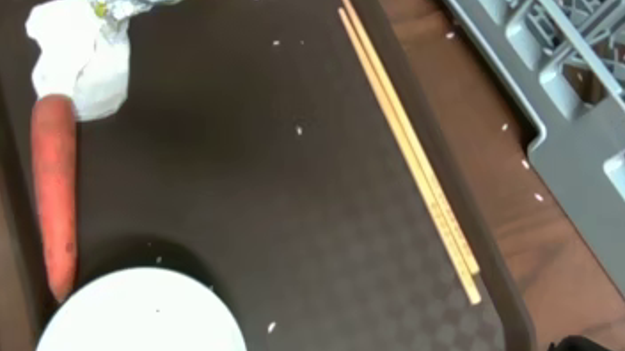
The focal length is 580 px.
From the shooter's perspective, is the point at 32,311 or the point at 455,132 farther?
the point at 455,132

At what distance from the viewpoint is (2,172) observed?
1.233 ft

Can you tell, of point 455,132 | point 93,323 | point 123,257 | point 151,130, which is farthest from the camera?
point 455,132

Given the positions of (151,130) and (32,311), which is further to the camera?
(151,130)

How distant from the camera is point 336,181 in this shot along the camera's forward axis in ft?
1.348

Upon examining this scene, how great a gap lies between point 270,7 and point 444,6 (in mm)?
142

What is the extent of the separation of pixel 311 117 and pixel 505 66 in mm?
142

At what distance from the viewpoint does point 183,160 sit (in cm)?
40.1

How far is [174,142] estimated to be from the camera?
1.325 feet

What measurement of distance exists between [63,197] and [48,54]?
10.9cm

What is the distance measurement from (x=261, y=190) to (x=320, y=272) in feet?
0.226

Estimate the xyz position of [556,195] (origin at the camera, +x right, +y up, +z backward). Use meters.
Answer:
(0.177, -0.015, -0.432)

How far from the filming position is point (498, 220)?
0.423 m

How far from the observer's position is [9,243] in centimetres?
36.9

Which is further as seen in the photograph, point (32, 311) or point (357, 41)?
point (357, 41)

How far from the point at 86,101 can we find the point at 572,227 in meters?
0.360

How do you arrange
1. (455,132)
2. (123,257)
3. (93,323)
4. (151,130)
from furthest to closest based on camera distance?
(455,132)
(151,130)
(123,257)
(93,323)

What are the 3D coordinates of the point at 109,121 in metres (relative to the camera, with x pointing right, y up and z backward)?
(-0.145, 0.039, -0.402)

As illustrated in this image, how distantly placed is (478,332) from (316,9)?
0.264 m

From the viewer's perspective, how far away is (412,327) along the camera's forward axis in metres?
0.387

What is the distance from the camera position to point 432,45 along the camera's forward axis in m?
0.461

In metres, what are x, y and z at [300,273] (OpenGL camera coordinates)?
(-0.009, -0.066, -0.388)

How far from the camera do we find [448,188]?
419 millimetres
